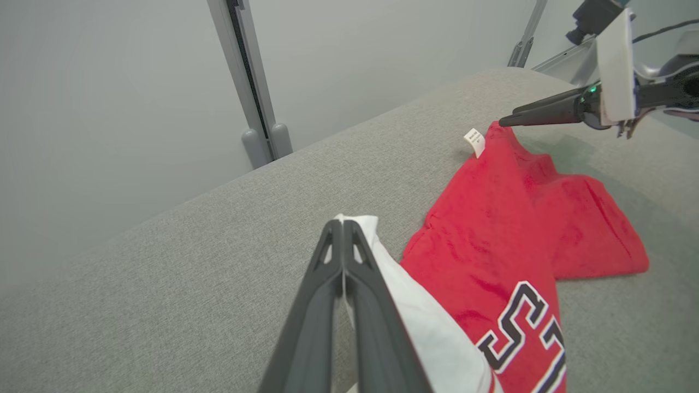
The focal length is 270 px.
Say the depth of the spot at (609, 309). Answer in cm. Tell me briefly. Roughly 21.2 cm from the viewpoint.
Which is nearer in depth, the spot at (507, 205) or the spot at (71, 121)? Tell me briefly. Closer: the spot at (507, 205)
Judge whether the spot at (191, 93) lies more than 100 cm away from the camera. nope
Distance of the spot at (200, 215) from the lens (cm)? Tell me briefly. Its depth is about 29.3 cm.
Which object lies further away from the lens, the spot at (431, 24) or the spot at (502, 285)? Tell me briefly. The spot at (431, 24), by depth.
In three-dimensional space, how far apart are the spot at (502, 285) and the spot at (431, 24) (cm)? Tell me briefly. Around 72.1 cm.
